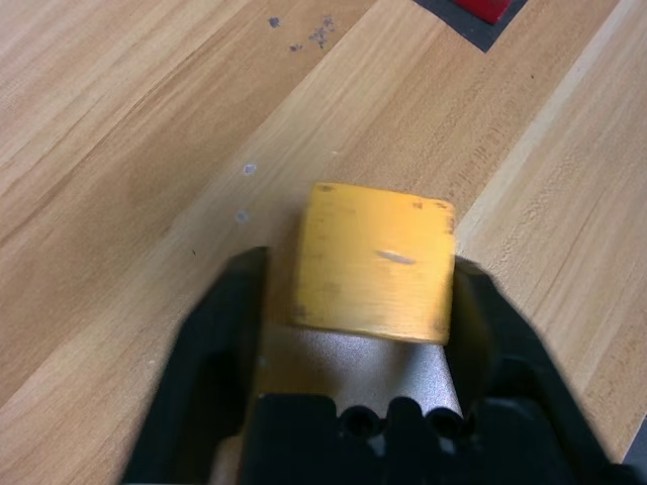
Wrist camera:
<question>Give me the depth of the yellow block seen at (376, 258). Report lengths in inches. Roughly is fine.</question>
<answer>From where the picture was taken, the yellow block seen at (376, 258) is about 4 inches away.</answer>
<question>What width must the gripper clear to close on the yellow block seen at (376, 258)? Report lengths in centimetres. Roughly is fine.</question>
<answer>The width of the yellow block seen at (376, 258) is 4 centimetres.</answer>
